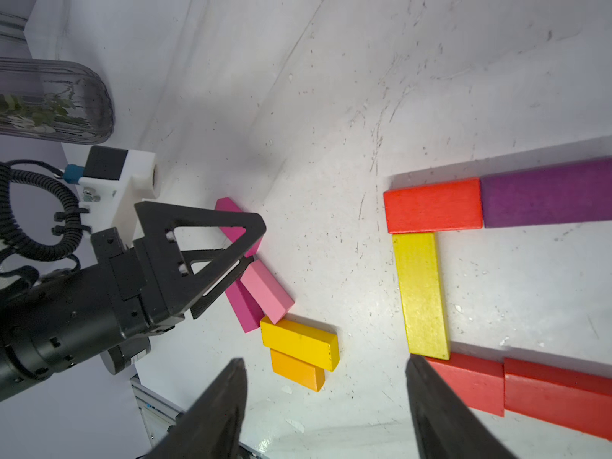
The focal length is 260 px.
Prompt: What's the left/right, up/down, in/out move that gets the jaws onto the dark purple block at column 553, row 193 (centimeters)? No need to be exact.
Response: Right 12 cm, then up 4 cm, then forward 7 cm.

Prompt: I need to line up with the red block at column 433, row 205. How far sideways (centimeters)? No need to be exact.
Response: Right 7 cm.

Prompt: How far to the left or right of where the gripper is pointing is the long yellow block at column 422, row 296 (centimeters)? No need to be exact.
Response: Right 7 cm.

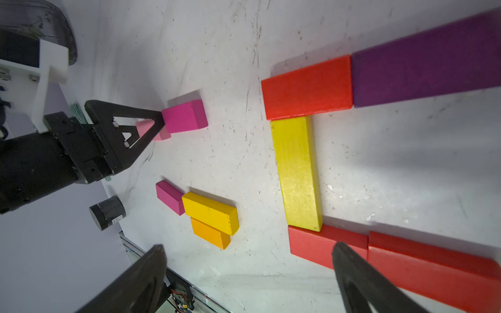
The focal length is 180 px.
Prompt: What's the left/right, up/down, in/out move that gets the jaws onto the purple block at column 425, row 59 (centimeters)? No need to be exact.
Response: Right 8 cm, then up 9 cm, then forward 3 cm.

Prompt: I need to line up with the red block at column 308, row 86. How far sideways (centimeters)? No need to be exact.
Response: Right 4 cm.

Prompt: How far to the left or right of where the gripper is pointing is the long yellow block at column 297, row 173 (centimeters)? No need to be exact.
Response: Right 4 cm.

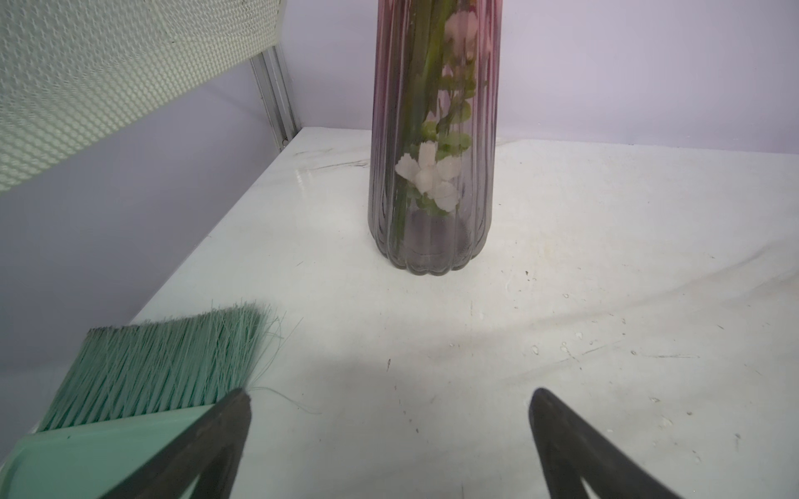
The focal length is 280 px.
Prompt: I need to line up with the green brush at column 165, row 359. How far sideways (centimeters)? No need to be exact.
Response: Left 15 cm.

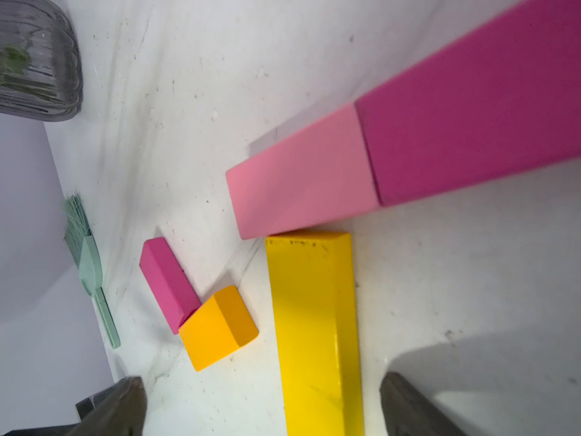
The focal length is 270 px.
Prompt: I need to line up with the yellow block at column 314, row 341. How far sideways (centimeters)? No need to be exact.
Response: Right 2 cm.

